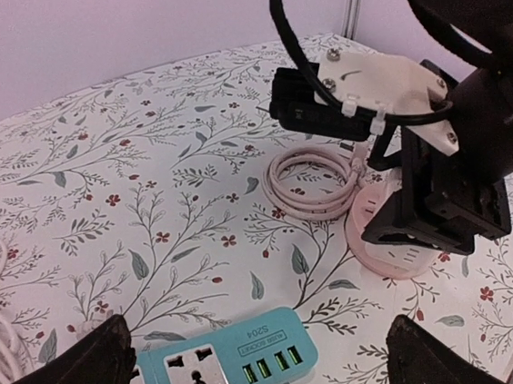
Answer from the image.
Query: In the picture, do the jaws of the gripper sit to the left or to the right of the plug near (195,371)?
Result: Right.
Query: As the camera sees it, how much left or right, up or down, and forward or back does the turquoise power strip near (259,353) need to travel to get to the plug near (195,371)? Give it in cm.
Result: Left by 4.0cm, then down by 0.9cm, then back by 1.2cm.
